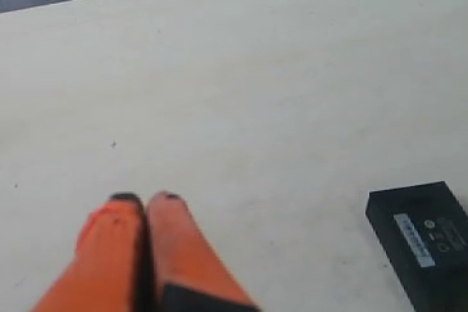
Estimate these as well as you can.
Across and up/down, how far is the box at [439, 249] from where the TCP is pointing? Slide 182 mm right and 170 mm down.
